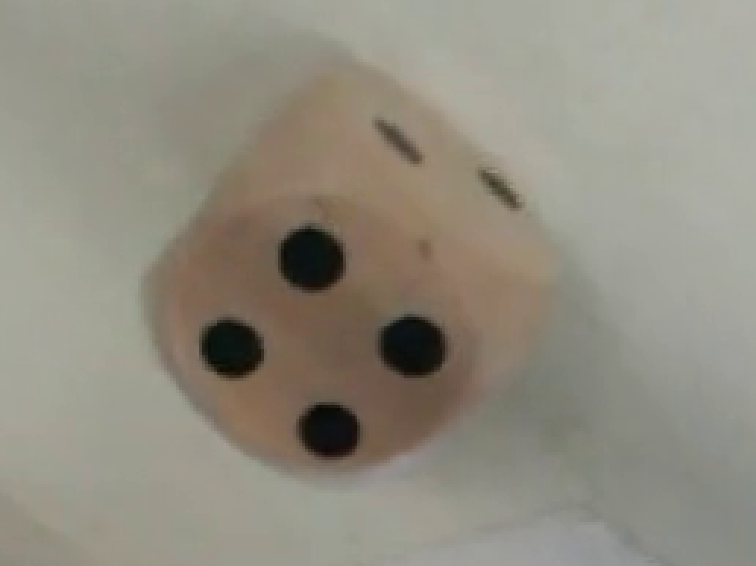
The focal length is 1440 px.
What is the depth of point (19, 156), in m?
0.16
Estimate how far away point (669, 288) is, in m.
0.15
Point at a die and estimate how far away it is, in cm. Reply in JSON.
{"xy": [350, 288], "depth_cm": 13.0}
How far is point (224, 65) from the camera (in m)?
0.15
